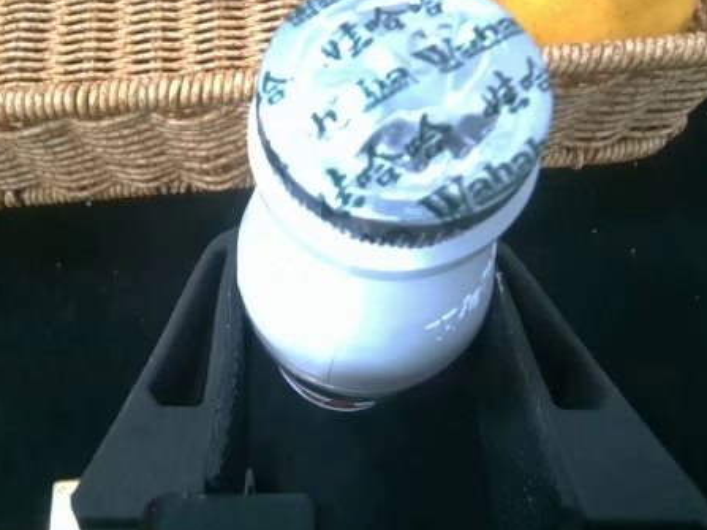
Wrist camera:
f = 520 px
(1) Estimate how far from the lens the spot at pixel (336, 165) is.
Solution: roughly 6.4 centimetres
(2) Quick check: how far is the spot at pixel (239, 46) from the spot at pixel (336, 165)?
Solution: roughly 18.0 centimetres
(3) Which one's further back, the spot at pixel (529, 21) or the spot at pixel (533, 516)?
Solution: the spot at pixel (529, 21)
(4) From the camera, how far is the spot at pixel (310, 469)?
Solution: roughly 16.9 centimetres
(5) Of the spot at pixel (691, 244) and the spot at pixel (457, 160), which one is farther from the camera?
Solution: the spot at pixel (691, 244)
